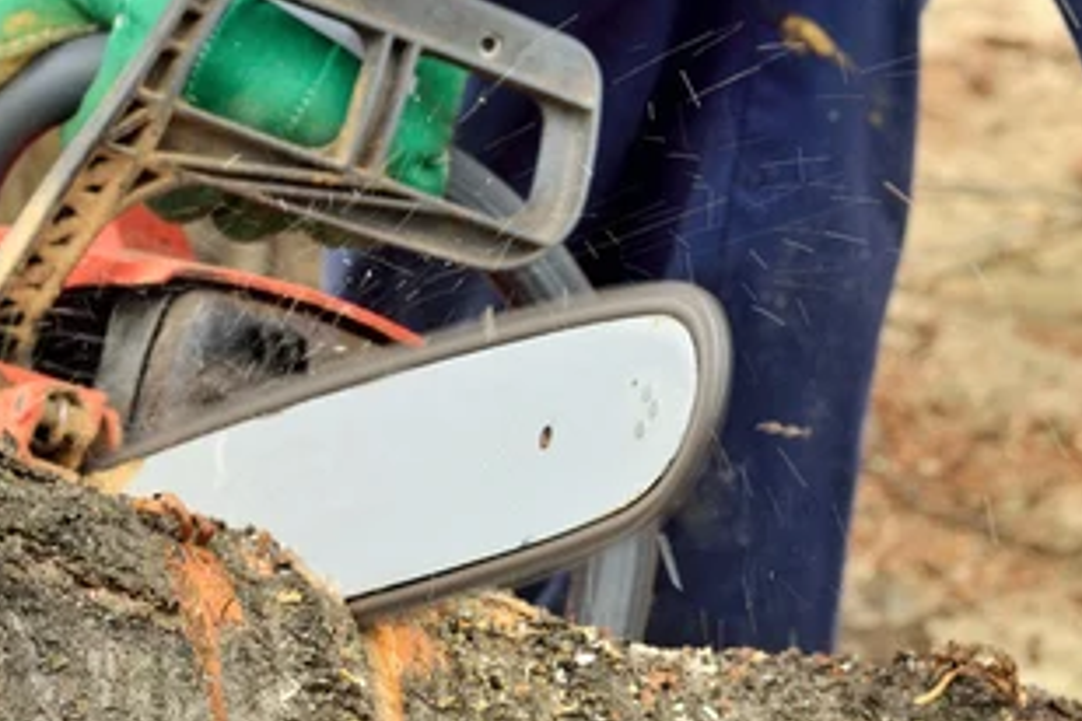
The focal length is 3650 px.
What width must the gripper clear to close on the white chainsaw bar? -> approx. 10 cm
